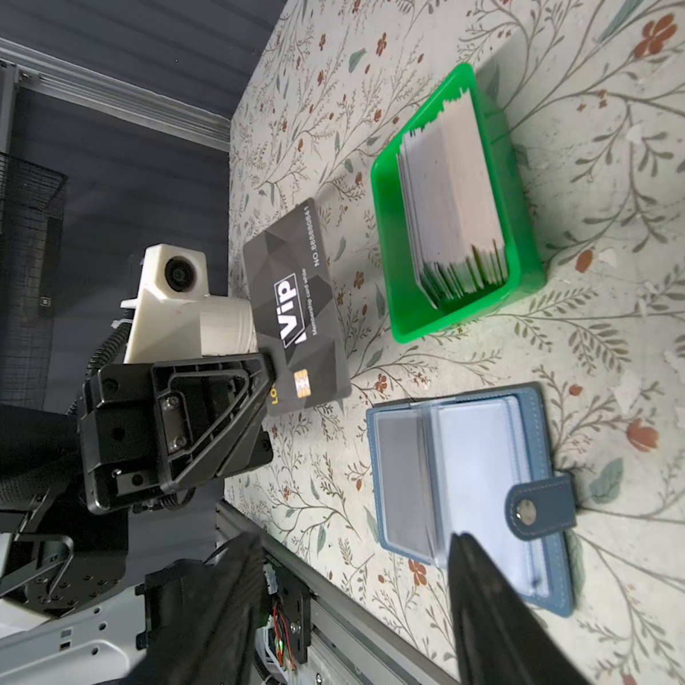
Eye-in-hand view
The distance separating the card holder located at (464,474) from the fingertips is 15.9 cm.
Seen from the wrist camera, the green tray located at (407,329) is offset from the fingertips by 3.6 cm right.
The range from the camera to the green tray located at (407,329) is 25.0 cm.
